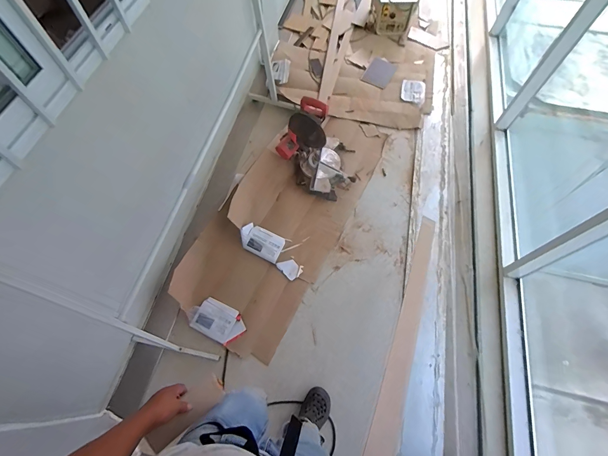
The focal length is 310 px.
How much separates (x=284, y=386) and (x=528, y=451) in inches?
38.65

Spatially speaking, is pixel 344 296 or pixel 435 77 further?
pixel 435 77

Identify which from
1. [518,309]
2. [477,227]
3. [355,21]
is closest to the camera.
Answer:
[518,309]

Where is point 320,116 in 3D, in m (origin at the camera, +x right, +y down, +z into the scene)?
(0.085, -0.584, 1.605)

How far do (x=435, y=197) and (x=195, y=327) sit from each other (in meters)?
1.482

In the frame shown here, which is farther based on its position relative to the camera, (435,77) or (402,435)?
(435,77)

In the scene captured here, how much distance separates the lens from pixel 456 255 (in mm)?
1616

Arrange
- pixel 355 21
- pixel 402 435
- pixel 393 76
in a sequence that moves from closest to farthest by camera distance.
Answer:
pixel 402 435 → pixel 393 76 → pixel 355 21

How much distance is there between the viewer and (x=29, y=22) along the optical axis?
77.0cm

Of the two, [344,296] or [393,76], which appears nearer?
[344,296]

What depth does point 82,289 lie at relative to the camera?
0.977 m

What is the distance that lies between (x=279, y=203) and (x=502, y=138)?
4.804ft

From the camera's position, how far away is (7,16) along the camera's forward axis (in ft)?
2.424

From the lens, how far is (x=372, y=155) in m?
1.947

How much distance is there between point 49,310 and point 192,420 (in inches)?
35.09

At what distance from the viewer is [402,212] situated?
178.0 centimetres

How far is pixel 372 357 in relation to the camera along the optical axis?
1414 mm

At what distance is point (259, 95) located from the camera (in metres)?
2.109

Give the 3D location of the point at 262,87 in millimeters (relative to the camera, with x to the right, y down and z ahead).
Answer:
(-294, -996, 2178)

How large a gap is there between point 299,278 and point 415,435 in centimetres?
84.0

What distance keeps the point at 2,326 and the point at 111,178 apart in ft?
2.197

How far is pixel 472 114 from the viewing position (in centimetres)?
202.3

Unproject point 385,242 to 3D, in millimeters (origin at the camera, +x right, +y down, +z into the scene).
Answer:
(456, 83, 1706)
